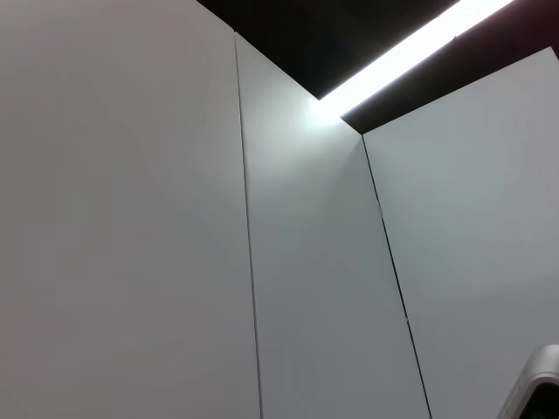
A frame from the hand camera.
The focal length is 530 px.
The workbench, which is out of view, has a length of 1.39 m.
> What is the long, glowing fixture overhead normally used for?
Illuminating the space.
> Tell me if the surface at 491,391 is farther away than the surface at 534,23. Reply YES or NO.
NO
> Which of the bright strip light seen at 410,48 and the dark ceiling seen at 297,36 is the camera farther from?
The dark ceiling lies farther out.
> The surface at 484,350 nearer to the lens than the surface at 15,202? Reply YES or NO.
NO
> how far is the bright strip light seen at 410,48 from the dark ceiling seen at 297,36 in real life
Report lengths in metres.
About 0.712 metres apart.
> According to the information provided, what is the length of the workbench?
1.39 m
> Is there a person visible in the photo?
No.
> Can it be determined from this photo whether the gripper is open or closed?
No, it cannot be determined.
